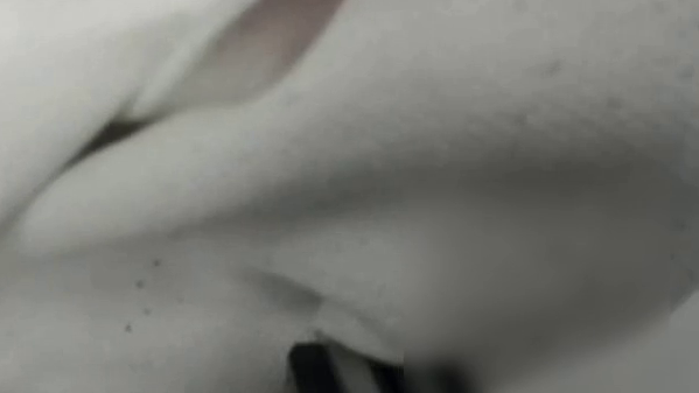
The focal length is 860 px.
[request] What is the Euclidean distance between the spot at pixel (344, 71) and the spot at pixel (370, 72) in cm?
[reply] 0.4 cm
[request] Find the distance between the spot at pixel (256, 225) and the camera. Answer in cm.
[reply] 14.7 cm
[request] How far is the spot at pixel (370, 72) from where the picture was taken in cm?
[reply] 13.6 cm
[request] How far is the spot at pixel (521, 240) to the spot at pixel (69, 387) in cm?
[reply] 8.7 cm
